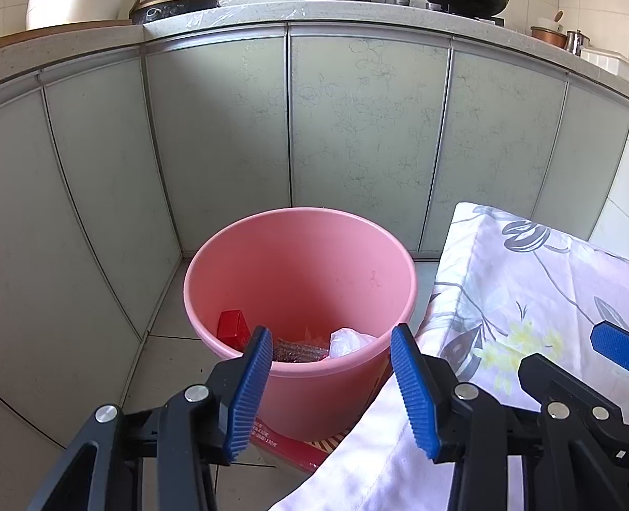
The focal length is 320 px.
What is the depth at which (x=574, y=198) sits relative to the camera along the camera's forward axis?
0.841 meters

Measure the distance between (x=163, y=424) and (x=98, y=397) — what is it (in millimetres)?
671

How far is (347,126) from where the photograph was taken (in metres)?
0.755

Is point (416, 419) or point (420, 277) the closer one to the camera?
point (416, 419)

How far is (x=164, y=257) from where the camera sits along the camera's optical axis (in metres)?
0.889

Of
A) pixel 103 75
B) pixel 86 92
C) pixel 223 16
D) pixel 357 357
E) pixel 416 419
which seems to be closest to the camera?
pixel 416 419

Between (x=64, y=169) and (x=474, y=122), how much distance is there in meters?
0.948

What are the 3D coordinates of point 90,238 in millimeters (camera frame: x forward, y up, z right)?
(529, 33, -452)

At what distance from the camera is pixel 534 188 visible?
0.832m

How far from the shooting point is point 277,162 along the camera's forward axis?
81.9 cm

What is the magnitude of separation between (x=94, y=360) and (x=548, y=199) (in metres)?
1.347

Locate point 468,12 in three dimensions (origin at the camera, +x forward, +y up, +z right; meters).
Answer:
(0.699, 0.767, 0.468)

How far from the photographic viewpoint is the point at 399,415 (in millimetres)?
189

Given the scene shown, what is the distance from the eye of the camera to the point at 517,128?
28.23 inches

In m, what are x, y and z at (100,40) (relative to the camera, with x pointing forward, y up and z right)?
(0.423, 0.428, -0.440)

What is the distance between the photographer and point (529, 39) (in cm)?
54.1

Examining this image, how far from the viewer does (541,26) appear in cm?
80.5

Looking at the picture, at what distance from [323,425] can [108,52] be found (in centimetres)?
79.6

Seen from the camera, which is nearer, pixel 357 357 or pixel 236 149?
pixel 357 357

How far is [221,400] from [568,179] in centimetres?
116.8

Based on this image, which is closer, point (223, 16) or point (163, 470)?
point (163, 470)

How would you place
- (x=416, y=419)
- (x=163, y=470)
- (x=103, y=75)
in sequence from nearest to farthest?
(x=163, y=470)
(x=416, y=419)
(x=103, y=75)

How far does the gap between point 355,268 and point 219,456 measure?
345mm
